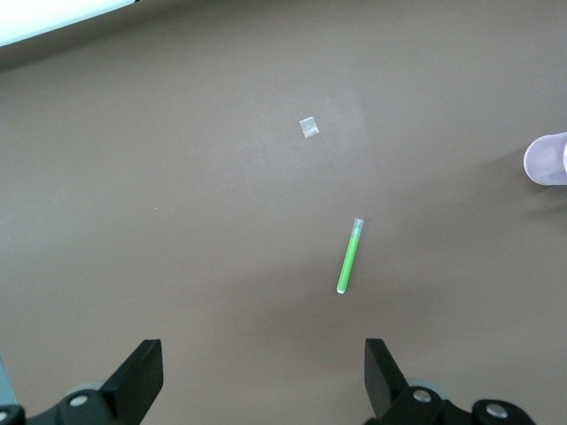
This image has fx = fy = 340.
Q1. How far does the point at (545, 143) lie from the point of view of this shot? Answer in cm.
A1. Maybe 52.2 cm.

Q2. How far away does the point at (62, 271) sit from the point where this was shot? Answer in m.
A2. Roughly 0.630 m from the viewpoint.

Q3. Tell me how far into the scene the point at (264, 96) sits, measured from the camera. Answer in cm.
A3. It's roughly 57.7 cm from the lens.

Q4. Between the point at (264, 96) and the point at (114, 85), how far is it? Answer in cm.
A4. About 26.4 cm, straight-line.

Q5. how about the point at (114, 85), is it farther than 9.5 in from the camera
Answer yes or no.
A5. yes

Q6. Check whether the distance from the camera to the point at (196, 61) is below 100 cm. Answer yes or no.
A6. yes

